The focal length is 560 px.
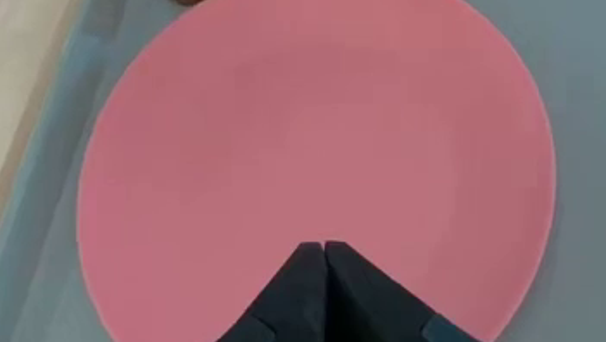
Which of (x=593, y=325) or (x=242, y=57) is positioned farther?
(x=242, y=57)

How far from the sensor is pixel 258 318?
0.073 metres

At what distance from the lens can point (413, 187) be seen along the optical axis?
28.0 cm

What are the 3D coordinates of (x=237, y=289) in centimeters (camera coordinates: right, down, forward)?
(-3.4, 6.1, 28.5)

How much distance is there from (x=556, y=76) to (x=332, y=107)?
0.114 meters

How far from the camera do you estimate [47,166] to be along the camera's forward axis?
34.3 cm

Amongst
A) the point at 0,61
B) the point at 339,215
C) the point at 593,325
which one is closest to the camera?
the point at 593,325

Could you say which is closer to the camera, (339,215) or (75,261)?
(339,215)

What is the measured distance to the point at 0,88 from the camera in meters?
0.390

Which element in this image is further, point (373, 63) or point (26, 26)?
point (26, 26)

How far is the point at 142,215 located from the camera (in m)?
0.310

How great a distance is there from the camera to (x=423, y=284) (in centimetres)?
26.1

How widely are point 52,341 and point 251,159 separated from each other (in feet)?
0.508

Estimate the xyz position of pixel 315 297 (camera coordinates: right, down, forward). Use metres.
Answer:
(0.002, 0.018, 0.080)

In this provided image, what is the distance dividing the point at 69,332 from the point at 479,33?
0.898 ft

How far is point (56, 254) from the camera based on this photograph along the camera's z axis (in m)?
0.330

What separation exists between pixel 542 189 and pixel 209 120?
0.177 m

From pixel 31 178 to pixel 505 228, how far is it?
275 millimetres

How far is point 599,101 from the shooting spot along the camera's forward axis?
0.279 metres

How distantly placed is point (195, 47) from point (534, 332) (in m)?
0.233

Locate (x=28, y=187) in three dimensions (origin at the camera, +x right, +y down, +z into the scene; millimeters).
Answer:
(-173, 10, 340)

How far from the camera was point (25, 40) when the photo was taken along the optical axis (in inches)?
15.74

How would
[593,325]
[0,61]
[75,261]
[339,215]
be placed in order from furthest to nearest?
[0,61] > [75,261] > [339,215] > [593,325]
